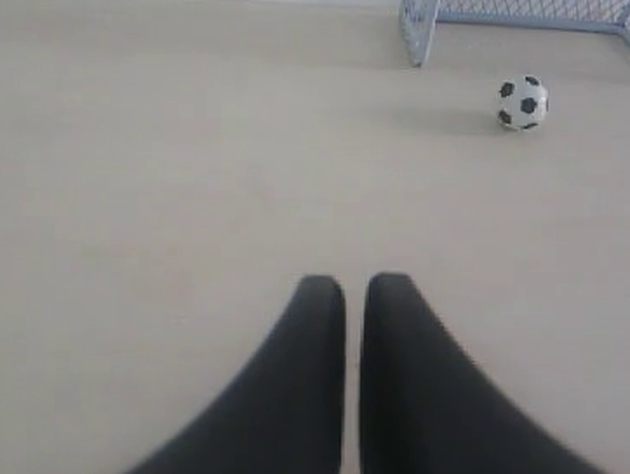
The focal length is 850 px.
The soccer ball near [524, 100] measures 0.029 metres across.
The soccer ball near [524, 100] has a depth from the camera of 0.544 metres.
